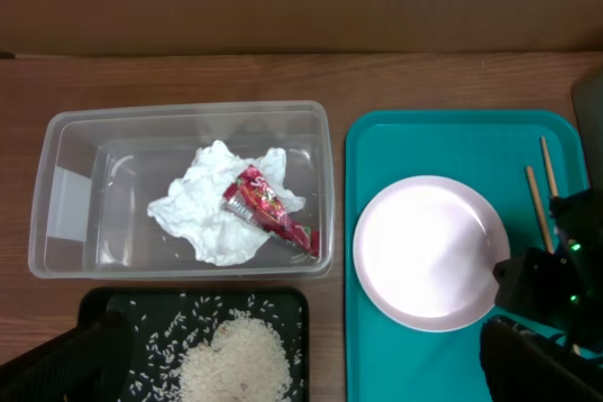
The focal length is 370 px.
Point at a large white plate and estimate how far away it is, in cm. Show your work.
Location: (431, 244)
Opposite edges: (405, 324), (452, 181)
Size in pixels = sqrt((452 - 405)^2 + (324 - 181)^2) = 151 px
Real size: about 19.0 cm
Distance = focal length * real size / size in pixels = 370 * 19.0 / 151 = 46.6 cm
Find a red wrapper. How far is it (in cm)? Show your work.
Location: (254, 203)
Opposite edges: (234, 182), (301, 248)
Size in pixels = sqrt((301 - 234)^2 + (248 - 182)^2) = 94 px
Real size: about 11.4 cm
Distance = focal length * real size / size in pixels = 370 * 11.4 / 94 = 44.9 cm
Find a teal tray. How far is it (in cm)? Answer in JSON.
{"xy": [473, 147], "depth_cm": 48.7}
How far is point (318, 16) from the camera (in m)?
0.458
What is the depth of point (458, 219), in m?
0.464
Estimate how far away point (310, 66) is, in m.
0.527
